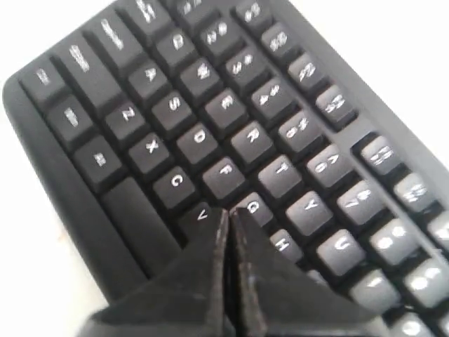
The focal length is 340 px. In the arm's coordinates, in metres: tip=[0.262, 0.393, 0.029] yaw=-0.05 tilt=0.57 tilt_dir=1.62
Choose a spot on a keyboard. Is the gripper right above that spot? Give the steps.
Keyboard: at (172, 110)
Going straight down, the gripper lands at: (230, 248)
Offset right in the image ~ -0.027 m
Offset up in the image ~ 0.059 m
Image right, in the arm's axes = (cos(yaw), sin(yaw)) = (cos(-0.05), sin(-0.05)) = (0.999, -0.050)
Image up, in the arm's axes = (-sin(yaw), cos(yaw)) = (0.050, 0.999)
Move = offset right * image right + offset up * image up = -0.027 * (0.999, -0.050) + 0.059 * (0.050, 0.999) = (-0.024, 0.060) m
Goal = tip + move = (0.262, 0.393) + (-0.024, 0.060) = (0.238, 0.453) m
Distance to move = sqrt((-0.024)**2 + 0.060**2) = 0.065 m
Lined up (within 0.02 m)? 0.065 >= 0.02, so no
